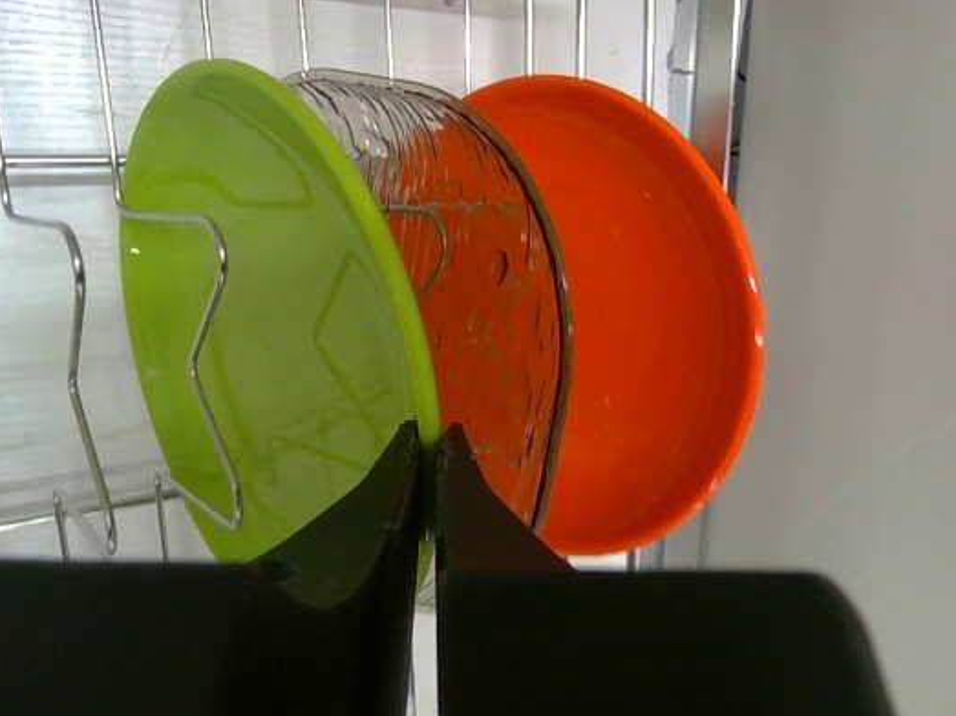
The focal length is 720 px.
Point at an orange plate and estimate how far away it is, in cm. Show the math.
Pixel: (668, 305)
Opposite edges: (593, 83), (671, 526)
Size in the image = √((671 − 593)² + (526 − 83)²) = 450 px
Actual size ≈ 12.5 cm
Distance from the camera = focal length × actual size ÷ size in the image = 720 × 12.5 ÷ 450 = 20.0 cm
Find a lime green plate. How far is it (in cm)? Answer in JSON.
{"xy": [313, 360], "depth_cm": 18.1}
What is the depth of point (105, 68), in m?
0.22
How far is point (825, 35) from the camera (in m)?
0.37
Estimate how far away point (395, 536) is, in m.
0.09
